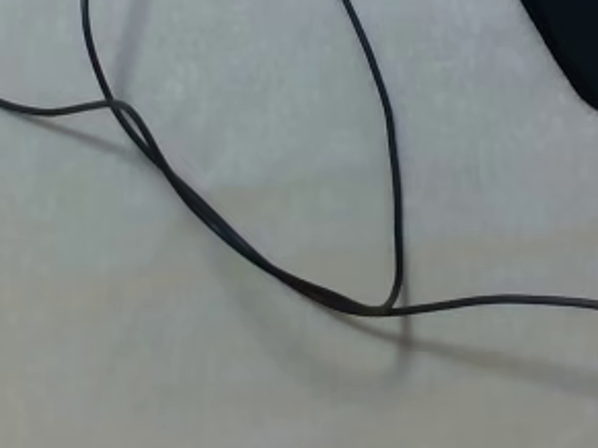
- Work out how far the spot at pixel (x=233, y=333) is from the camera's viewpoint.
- Looks like 15 in.
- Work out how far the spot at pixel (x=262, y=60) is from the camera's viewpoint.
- Looks like 17 in.
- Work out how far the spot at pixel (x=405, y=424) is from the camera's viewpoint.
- Looks like 14 in.
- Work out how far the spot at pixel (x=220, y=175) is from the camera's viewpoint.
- Looks like 16 in.
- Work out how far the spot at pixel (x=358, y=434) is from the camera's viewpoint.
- Looks like 14 in.
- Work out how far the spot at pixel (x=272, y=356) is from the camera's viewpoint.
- Looks like 14 in.
